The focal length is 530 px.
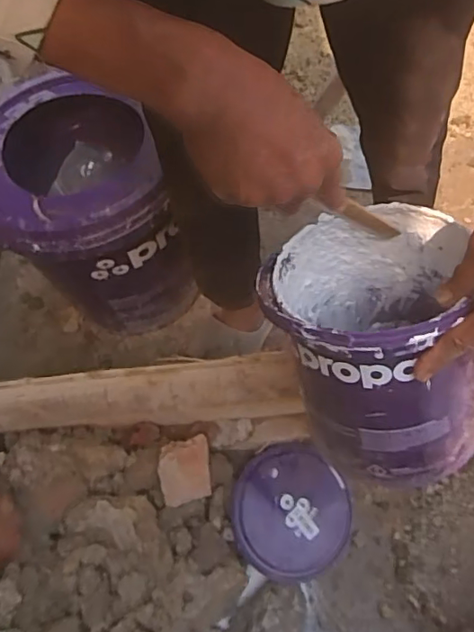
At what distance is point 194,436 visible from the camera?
80.6 cm

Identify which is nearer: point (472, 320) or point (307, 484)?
point (472, 320)

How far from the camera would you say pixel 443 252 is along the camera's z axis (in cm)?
48.5

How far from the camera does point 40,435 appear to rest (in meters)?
0.761

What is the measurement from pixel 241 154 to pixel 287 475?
625mm

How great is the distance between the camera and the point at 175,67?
0.277m

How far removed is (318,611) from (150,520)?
263 mm

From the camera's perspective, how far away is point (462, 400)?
0.455 metres

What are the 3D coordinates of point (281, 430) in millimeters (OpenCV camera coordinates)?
(71, 171, 847)

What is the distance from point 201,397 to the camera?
0.650m

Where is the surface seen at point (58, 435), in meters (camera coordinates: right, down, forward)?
(-0.236, 0.154, 0.778)

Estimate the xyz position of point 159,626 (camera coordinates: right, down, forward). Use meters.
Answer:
(-0.090, 0.373, 0.731)

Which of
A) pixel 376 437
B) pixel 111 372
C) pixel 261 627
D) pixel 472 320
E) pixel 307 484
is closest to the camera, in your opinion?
pixel 472 320

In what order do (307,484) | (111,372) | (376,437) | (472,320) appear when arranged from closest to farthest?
(472,320)
(376,437)
(111,372)
(307,484)

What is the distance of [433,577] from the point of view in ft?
2.502

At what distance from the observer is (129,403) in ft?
2.133

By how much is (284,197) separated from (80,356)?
75.8cm

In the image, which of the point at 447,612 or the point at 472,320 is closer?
the point at 472,320

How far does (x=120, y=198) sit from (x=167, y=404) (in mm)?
264

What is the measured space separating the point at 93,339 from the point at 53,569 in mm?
382

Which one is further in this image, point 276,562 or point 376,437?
point 276,562

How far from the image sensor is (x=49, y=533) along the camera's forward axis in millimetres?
746

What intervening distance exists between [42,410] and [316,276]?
1.167 ft
